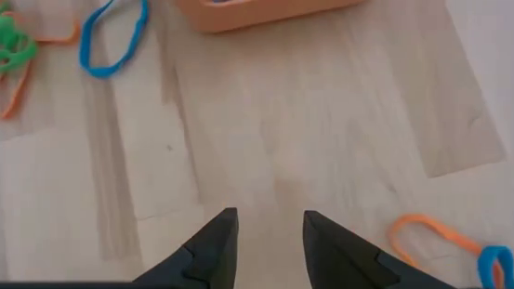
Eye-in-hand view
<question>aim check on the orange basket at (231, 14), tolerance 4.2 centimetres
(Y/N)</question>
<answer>N</answer>
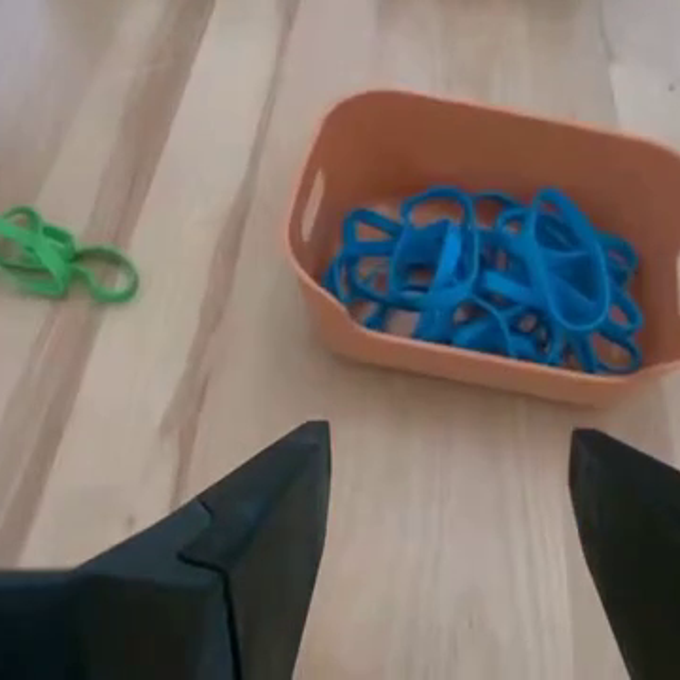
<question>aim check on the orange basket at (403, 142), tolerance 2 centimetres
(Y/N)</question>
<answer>N</answer>
